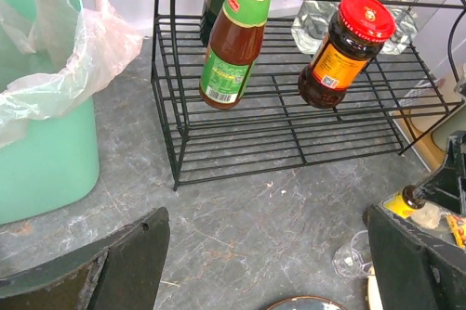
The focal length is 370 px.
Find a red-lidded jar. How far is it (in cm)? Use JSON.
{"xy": [363, 23], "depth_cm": 37.6}
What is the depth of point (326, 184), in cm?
61.3
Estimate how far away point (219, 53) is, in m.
0.36
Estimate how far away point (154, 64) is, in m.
0.57
